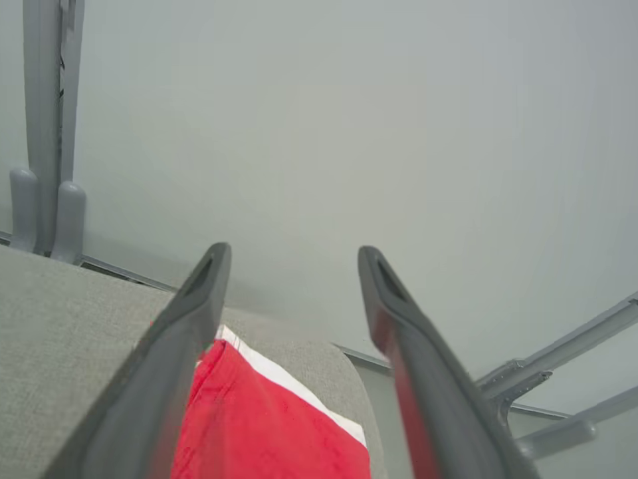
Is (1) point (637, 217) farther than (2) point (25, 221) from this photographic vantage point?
Yes

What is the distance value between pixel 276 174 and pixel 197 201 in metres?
0.14

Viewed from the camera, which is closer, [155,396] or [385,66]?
[155,396]

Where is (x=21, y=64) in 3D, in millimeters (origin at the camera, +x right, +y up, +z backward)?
(-374, 221, -368)

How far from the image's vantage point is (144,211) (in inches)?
20.46

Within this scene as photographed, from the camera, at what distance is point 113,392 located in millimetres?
57

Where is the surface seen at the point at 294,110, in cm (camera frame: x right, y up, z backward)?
(-3.4, 17.7, -44.1)

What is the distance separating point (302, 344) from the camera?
35.6 centimetres

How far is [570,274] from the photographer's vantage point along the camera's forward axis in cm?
69.5

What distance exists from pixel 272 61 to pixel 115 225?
1.230 feet

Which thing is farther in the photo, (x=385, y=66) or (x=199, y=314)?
(x=385, y=66)

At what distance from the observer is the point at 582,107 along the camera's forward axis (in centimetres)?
47.1

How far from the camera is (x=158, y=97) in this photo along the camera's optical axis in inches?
16.19

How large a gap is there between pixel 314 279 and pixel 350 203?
18.6cm

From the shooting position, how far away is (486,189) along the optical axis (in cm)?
55.0

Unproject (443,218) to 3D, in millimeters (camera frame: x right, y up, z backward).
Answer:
(218, 38, -584)

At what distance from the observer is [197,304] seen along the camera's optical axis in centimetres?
7.9

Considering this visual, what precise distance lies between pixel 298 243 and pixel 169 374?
1.742 ft

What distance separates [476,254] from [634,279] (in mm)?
349

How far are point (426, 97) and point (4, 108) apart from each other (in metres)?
0.57

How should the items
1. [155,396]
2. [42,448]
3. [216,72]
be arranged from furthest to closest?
[216,72] > [42,448] > [155,396]

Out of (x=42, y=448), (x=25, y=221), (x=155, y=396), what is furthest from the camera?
(x=25, y=221)

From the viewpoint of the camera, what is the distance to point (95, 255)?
1.867 feet
